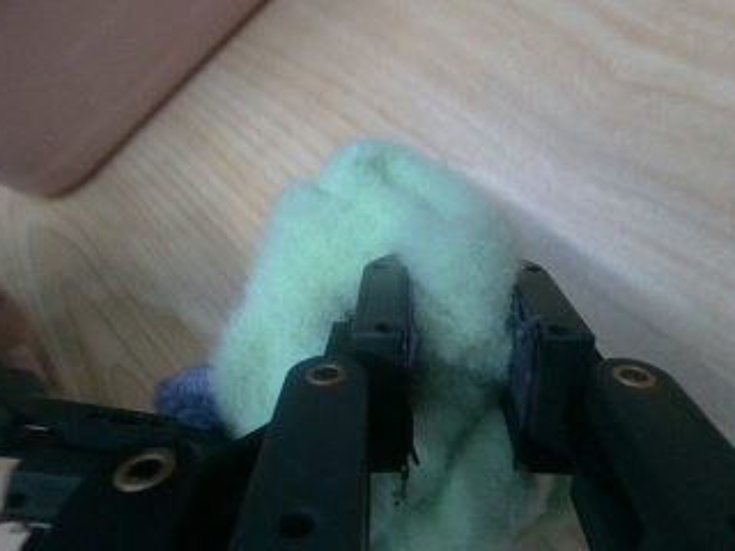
Prompt: Tell me: point (x=563, y=418) or point (x=226, y=265), which is nearer the camera?
Response: point (x=563, y=418)

Prompt: How far is point (x=692, y=42) to point (x=226, y=265) in mm? Leave out the unit.
Response: 164

Prompt: Which is at less depth: point (x=465, y=166) or point (x=352, y=216)?
Response: point (x=352, y=216)

Prompt: is point (x=685, y=189) closer than 200mm to the camera
(yes/no)
Response: Yes.

Prompt: Work out how far point (x=692, y=42) is from the camera's viewpoint. Use mm. Leave out the unit.
Response: 143

Prompt: Distance of point (x=538, y=258) from camera < 61mm? (yes/no)
Response: No.

